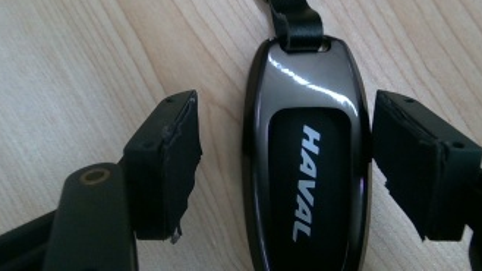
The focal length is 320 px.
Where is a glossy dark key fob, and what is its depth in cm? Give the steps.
Location: (308, 136)
Opposite edges: (245, 153), (371, 153)
Span in pixels = 371 - 245 = 126 px
True span ≈ 3.5 cm
Distance from the camera = focal length · true span / span in pixels = 320 · 3.5 / 126 = 8.9 cm
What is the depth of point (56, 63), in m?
0.115
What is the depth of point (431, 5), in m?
0.121
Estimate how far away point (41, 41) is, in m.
0.116
